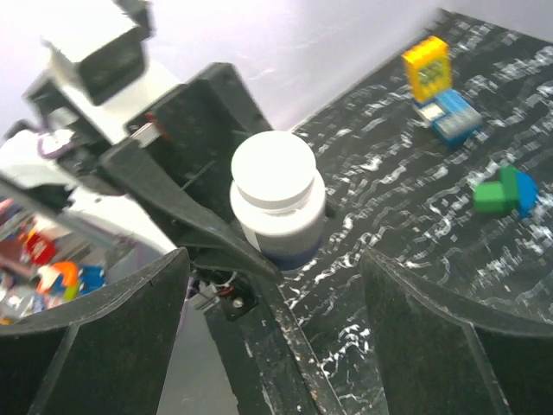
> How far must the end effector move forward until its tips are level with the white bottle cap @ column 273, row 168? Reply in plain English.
The gripper's remaining advance to be level with the white bottle cap @ column 273, row 168 is 0.036 meters.
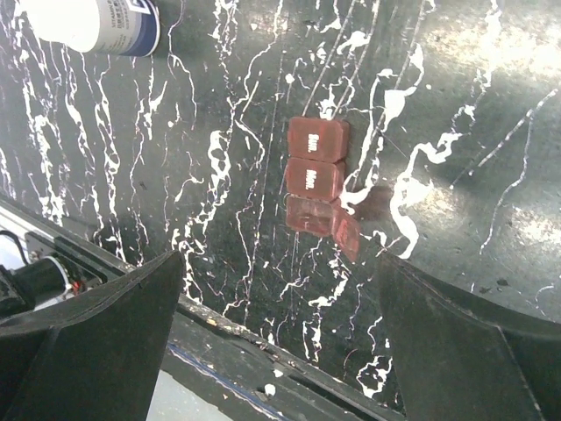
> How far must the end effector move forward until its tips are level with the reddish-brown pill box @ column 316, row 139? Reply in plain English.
The gripper's remaining advance to be level with the reddish-brown pill box @ column 316, row 139 is 0.112 meters.
